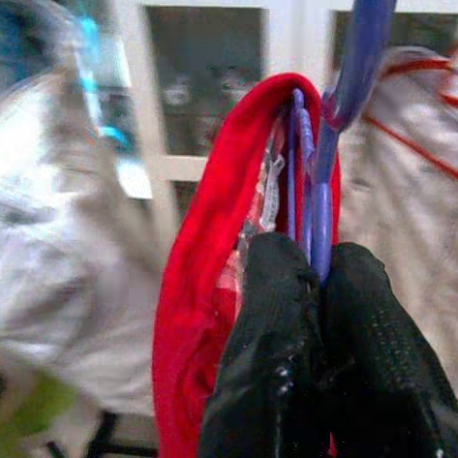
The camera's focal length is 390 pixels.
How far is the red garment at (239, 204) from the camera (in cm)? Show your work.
Physical size ≈ 14.7 cm
Endpoints: (157, 421), (289, 73)
Size in the image = √((289 - 157)² + (421 - 73)²) = 372 px
Distance from the camera = focal length × physical size / size in the image = 390 × 14.7 / 372 = 15.4 cm
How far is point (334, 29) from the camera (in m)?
0.717
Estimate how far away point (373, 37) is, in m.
0.062
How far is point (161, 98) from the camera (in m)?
0.846
